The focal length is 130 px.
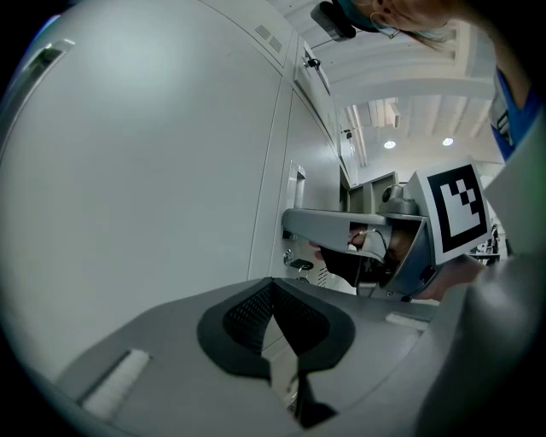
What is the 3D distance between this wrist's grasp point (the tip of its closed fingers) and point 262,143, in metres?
0.131

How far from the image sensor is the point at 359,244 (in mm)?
98

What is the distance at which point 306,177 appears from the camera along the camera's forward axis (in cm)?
19.7

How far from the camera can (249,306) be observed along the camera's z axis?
2.84 inches

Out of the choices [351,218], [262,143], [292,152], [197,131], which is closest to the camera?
[197,131]

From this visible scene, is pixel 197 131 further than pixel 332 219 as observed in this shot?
No

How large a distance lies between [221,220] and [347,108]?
5411mm

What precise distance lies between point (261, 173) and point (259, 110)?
0.241 feet

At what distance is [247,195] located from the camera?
11.2 centimetres

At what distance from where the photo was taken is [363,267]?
0.131 meters

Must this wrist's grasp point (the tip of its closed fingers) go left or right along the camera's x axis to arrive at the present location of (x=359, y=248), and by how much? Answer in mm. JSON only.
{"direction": "right", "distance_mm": 68}

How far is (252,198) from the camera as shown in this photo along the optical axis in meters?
0.117

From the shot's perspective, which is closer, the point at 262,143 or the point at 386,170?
the point at 262,143

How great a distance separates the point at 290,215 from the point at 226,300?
9.8cm

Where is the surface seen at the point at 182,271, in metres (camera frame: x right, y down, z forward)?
(-0.061, 0.037, 0.072)

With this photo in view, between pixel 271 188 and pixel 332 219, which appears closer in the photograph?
pixel 332 219

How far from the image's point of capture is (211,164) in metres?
0.085

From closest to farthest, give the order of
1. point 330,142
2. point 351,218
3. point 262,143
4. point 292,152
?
point 351,218 < point 262,143 < point 292,152 < point 330,142

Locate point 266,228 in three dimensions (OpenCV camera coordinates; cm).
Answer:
(-0.7, 1.2, 13.2)

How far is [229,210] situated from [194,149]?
5.2 centimetres

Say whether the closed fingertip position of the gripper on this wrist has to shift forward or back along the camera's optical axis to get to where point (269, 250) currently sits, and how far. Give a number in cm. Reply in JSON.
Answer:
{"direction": "forward", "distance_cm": 2.6}

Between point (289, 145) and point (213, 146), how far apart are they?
10.9 centimetres

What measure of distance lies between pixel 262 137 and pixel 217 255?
12.0 cm

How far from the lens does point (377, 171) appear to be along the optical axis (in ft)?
17.279

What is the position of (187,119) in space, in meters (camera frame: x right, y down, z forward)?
(-0.060, -0.068, 0.067)

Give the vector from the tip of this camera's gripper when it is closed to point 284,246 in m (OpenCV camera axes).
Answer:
(0.006, -0.017, 0.045)

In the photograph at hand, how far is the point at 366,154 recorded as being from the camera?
539.4 centimetres
